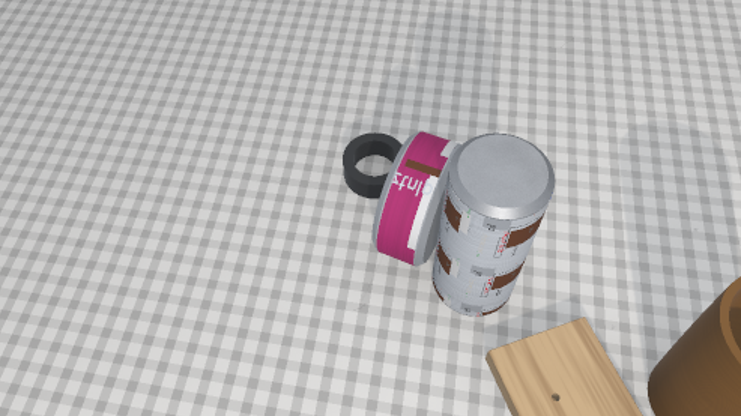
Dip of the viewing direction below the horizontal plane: 59 degrees
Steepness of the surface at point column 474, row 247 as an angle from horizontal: 90 degrees
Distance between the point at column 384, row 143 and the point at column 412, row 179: 4 in
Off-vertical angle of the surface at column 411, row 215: 44 degrees
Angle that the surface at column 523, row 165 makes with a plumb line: 90 degrees
